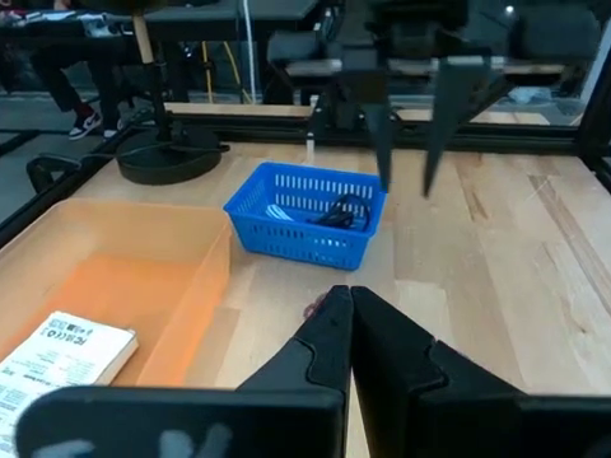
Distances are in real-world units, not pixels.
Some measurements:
Kindly provide the distance between the spot at pixel (19, 227) and the spot at pixel (427, 183).

Looks like 46 cm.

From the camera, how far is the spot at pixel (248, 181)?

Its depth is about 46 cm.

Q: distance between the spot at pixel (33, 437) and the spot at pixel (536, 387)?

The distance is about 36 cm.

